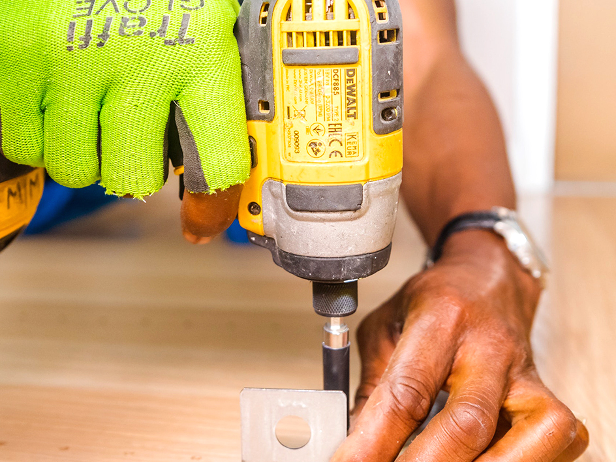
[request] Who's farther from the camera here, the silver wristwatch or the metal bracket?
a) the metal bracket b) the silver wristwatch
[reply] b)
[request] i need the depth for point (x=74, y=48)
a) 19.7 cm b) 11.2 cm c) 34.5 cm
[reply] c)
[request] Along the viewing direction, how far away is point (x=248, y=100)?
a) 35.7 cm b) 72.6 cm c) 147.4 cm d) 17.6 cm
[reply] a)
